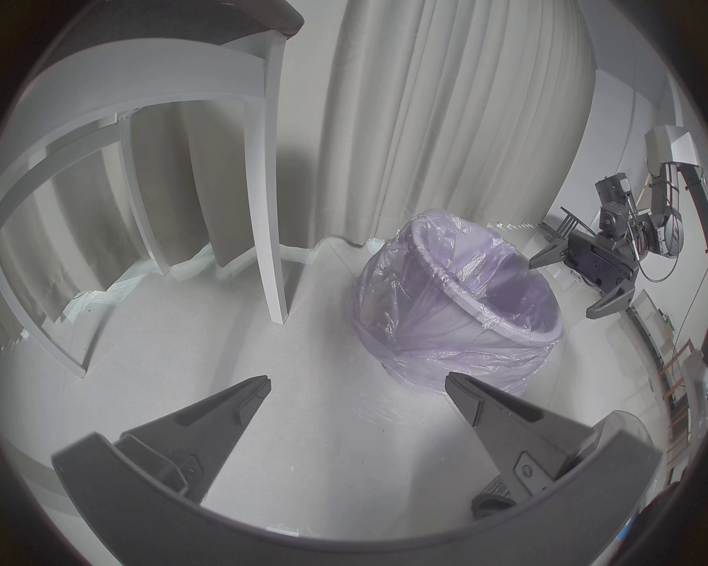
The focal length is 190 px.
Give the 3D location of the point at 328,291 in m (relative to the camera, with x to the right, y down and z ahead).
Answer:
(-0.056, 0.022, 0.457)

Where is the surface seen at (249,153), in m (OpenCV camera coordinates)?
(-0.106, -0.135, 0.162)

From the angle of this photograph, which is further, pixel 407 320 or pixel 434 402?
pixel 434 402

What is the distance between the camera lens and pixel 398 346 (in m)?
0.214

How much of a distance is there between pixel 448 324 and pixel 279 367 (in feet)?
0.920

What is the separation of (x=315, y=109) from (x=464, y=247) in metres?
0.384

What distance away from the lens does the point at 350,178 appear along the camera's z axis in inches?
18.52

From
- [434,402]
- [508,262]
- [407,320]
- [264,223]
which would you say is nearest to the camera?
[407,320]

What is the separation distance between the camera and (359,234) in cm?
55.7

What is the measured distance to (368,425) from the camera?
0.261 metres

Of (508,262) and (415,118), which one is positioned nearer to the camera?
(508,262)

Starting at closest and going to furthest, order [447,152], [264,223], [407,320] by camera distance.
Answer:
[407,320]
[264,223]
[447,152]

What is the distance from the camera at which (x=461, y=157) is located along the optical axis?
1.879ft

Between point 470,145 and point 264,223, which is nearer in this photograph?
point 264,223

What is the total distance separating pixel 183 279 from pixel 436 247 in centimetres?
57.8

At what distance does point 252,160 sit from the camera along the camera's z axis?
16.7cm

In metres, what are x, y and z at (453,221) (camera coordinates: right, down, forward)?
(0.165, -0.101, 0.283)

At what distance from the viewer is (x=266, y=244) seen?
0.242 meters

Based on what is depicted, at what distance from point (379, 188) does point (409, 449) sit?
0.573m

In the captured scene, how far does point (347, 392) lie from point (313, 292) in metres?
0.238

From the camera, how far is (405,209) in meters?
0.643

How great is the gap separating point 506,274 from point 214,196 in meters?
0.561

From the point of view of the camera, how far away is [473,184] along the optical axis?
0.655 m
